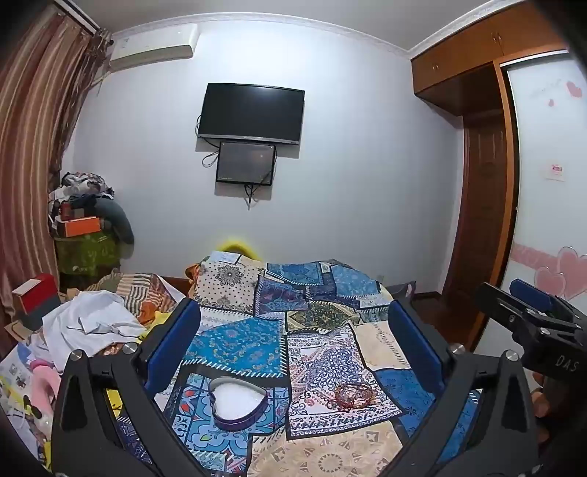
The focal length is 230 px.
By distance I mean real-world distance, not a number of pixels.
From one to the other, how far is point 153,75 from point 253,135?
111.7cm

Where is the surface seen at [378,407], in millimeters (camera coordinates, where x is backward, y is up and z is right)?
(-260, -268, 132)

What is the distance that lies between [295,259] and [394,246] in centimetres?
91.0

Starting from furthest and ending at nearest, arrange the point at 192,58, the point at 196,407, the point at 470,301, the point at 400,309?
the point at 470,301, the point at 192,58, the point at 196,407, the point at 400,309

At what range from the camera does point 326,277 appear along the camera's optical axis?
1004 millimetres

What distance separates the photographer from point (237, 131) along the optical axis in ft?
4.65

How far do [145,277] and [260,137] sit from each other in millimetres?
1157

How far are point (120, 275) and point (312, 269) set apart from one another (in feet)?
3.44

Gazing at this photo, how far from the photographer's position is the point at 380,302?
0.80 metres

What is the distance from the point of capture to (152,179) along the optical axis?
1.44 metres

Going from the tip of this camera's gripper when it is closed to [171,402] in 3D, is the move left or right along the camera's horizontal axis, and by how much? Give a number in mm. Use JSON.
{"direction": "left", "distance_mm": 214}

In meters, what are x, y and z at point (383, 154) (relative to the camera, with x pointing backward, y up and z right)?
(-1.701, 0.690, 0.748)

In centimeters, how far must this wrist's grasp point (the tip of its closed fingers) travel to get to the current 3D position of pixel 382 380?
34.6

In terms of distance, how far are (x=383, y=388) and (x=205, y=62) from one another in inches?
83.42

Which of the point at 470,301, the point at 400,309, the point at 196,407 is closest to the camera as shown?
the point at 400,309

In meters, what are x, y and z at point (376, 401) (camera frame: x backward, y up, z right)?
(-0.276, -0.269, 0.134)

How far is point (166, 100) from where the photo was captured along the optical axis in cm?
131.9

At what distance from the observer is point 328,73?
1484 millimetres

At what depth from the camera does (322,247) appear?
1.78 metres

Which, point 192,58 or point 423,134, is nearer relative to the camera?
point 192,58

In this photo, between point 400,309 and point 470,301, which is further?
point 470,301

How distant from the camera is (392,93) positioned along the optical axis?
159.7 centimetres

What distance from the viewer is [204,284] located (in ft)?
2.48

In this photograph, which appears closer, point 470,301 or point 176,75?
point 176,75

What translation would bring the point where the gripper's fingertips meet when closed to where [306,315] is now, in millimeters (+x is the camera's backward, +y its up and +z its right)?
(-531, -206, 38)

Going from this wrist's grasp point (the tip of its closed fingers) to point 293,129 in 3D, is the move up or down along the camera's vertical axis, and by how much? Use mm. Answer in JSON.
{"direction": "up", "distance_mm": 796}

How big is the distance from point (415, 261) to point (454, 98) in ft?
5.42
